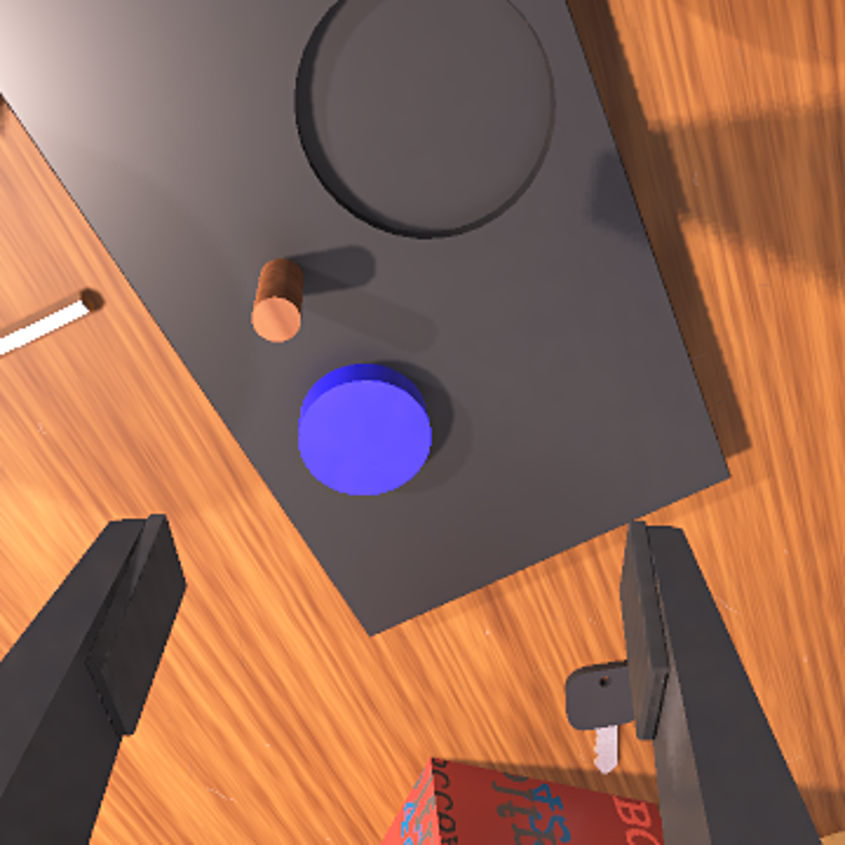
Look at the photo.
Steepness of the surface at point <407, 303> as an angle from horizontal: 0°
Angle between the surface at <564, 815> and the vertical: 0°
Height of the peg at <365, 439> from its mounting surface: 8 mm
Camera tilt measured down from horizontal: 62°
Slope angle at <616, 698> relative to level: 1°
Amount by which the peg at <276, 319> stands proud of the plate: 22 mm
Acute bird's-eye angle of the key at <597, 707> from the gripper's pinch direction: 86°
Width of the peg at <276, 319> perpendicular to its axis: 9 mm
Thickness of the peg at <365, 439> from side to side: 28 mm
